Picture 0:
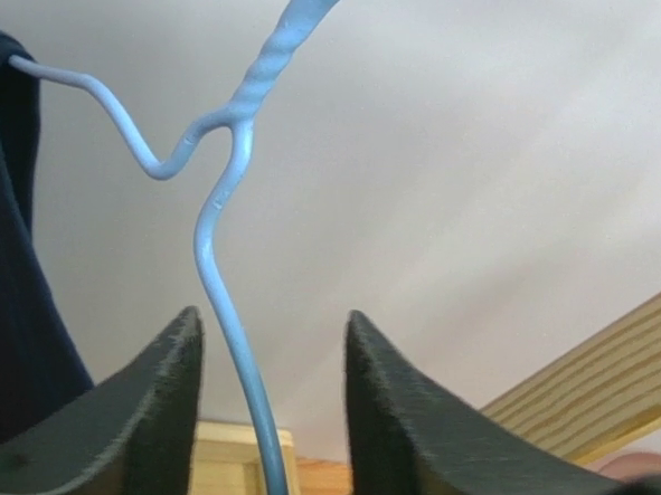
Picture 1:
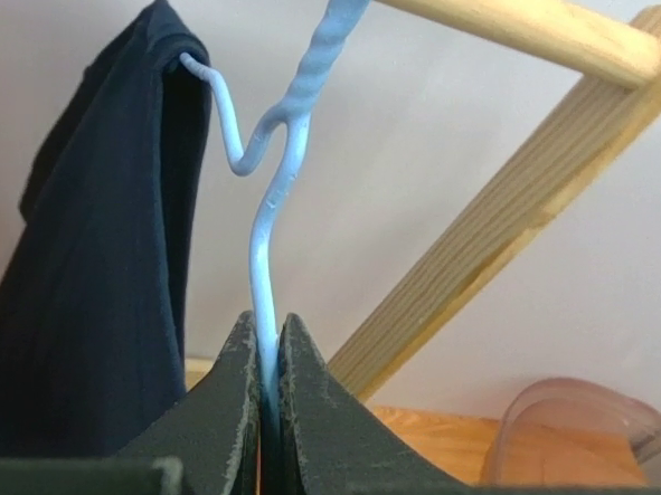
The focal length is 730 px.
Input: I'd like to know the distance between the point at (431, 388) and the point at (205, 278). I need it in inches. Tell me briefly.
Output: Somewhere around 14.1 in.
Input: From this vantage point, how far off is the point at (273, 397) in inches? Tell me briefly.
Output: Somewhere near 4.1 in.
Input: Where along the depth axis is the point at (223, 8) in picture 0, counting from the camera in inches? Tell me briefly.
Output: Its depth is about 12.3 in.
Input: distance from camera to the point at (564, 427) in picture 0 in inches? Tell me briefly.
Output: I'd say 13.8 in.
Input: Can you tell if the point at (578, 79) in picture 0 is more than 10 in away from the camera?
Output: Yes
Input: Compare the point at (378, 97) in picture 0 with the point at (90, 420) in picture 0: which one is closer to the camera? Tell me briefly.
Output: The point at (90, 420) in picture 0, by the look of it.
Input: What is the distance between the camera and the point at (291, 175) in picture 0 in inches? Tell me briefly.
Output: Approximately 15.6 in.
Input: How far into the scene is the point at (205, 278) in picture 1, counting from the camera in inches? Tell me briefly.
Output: 26.4 in, roughly.
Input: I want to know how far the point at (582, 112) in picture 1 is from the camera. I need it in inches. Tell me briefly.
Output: Estimated at 16.3 in.
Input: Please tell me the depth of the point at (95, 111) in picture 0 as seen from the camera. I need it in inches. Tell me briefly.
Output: Roughly 13.6 in.
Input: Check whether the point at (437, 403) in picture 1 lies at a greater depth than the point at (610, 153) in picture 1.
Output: Yes
